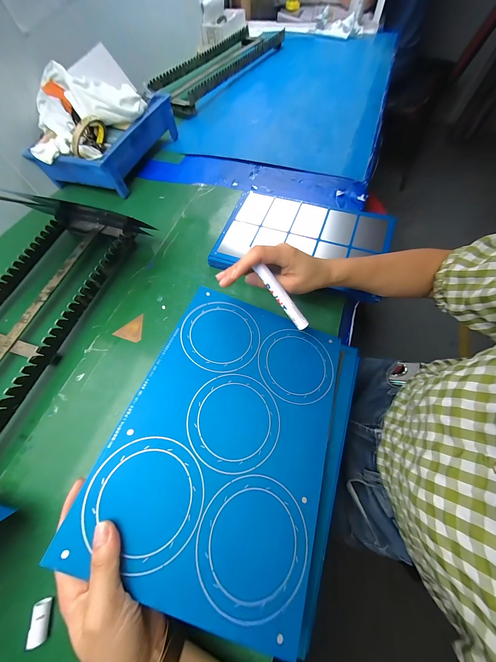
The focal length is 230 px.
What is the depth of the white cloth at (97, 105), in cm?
48.7
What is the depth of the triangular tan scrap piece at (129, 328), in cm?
37.1
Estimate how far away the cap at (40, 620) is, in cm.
22.9
